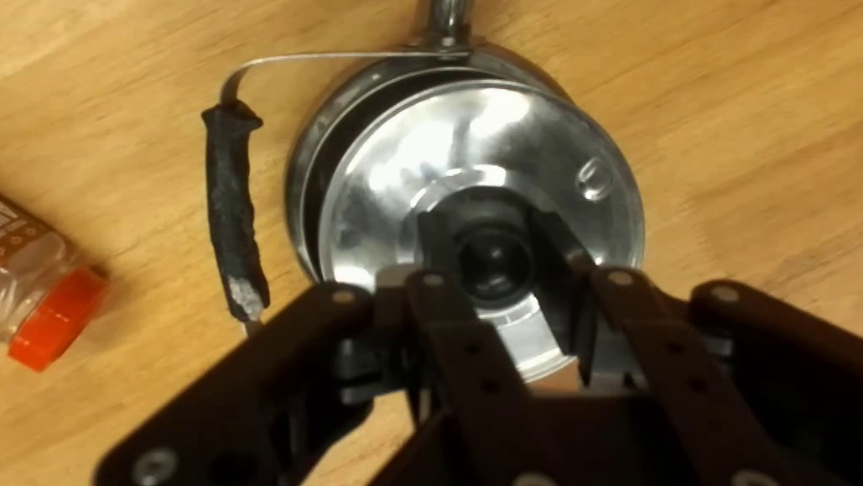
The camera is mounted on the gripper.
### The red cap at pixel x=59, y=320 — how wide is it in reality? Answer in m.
0.018 m

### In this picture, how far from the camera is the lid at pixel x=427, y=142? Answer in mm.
168 mm

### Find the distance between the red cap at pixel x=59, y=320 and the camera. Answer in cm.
23.3 cm

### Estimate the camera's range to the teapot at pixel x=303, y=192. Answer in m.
0.190 m

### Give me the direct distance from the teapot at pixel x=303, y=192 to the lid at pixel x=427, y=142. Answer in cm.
4.5 cm

